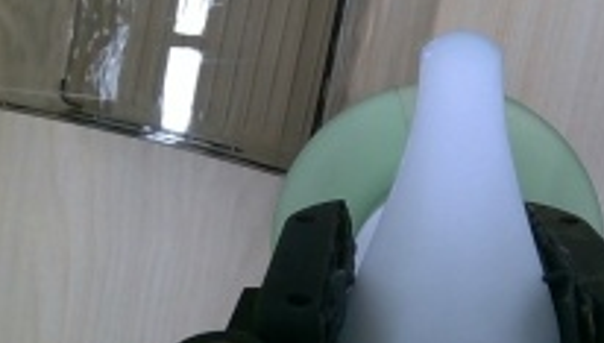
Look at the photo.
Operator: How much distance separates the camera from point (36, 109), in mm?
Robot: 287 mm
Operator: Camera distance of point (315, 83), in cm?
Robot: 33.2 cm
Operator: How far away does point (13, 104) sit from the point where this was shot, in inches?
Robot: 11.2 in
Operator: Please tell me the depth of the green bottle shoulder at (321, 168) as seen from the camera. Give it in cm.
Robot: 16.3 cm
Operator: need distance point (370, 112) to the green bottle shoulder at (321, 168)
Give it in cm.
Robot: 1.9 cm
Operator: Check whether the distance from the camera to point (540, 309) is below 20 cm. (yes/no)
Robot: yes
